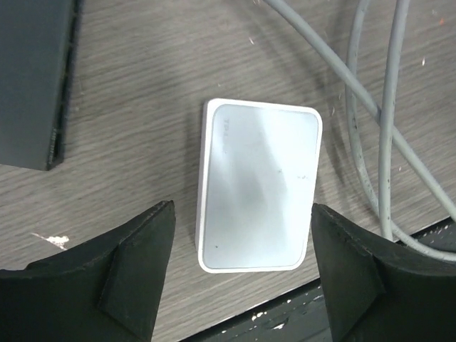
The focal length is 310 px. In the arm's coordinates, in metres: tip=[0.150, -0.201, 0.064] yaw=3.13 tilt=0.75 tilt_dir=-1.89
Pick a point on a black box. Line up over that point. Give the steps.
Black box: pixel (2, 79)
Spot straight below the gripper: (228, 195)
Offset right in the image ≈ -0.105 m
Offset up in the image ≈ 0.062 m
Image right, in the arm's axes = (cos(yaw), sin(yaw)) = (cos(3.13), sin(3.13)) = (-1.000, 0.012)
Image up, in the arm's axes = (-sin(yaw), cos(yaw)) = (-0.012, -1.000)
Move = offset right * image right + offset up * image up = -0.105 * (-1.000, 0.012) + 0.062 * (-0.012, -1.000) = (0.104, -0.063) m
New position = tip + move = (0.150, -0.201) + (0.104, -0.063) = (0.254, -0.264) m
Length of the move = sqrt(0.104^2 + (-0.063)^2) = 0.122 m
Lined up before moving (within 0.02 m)? 0.122 >= 0.02, so no
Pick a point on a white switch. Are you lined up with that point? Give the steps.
White switch: pixel (259, 185)
Spot straight below the gripper: (228, 195)
Offset right in the image ≈ 0.019 m
Offset up in the image ≈ 0.005 m
Image right, in the arm's axes = (cos(yaw), sin(yaw)) = (cos(3.13), sin(3.13)) = (-1.000, 0.012)
Image up, in the arm's axes = (-sin(yaw), cos(yaw)) = (-0.012, -1.000)
Move = offset right * image right + offset up * image up = 0.019 * (-1.000, 0.012) + 0.005 * (-0.012, -1.000) = (-0.019, -0.005) m
New position = tip + move = (0.150, -0.201) + (-0.019, -0.005) = (0.131, -0.206) m
Length of the move = sqrt((-0.019)^2 + (-0.005)^2) = 0.01965 m
Lined up (within 0.02 m)? 0.01965 < 0.02, so yes
